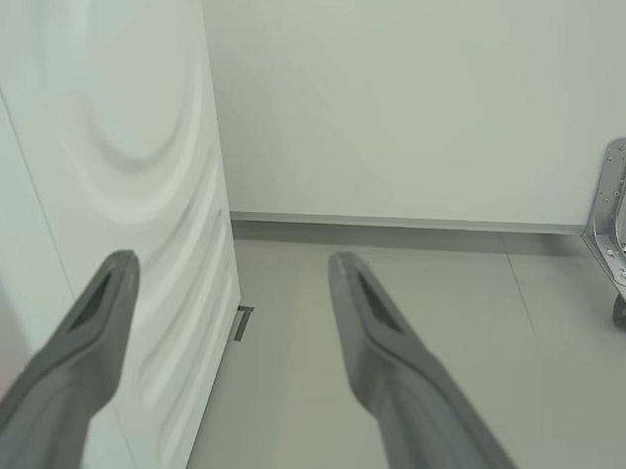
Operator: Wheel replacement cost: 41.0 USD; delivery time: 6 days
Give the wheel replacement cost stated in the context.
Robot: 41.0 USD
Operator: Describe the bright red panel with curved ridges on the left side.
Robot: The panel with curved ridges on the left is white, not red.
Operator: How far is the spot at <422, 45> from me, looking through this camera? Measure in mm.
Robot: Approximately 805 mm.
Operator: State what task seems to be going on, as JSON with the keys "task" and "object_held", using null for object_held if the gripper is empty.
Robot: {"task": "moving or waiting with an open gripper near a white ridged panel", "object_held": null}
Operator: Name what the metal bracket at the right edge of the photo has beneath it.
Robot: a dark wheel
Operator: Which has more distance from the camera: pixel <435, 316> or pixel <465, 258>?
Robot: Pixel <465, 258>, by depth.
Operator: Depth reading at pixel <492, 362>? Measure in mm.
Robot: Close to 784 mm.
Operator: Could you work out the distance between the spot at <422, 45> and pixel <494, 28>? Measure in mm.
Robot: Roughly 101 mm.
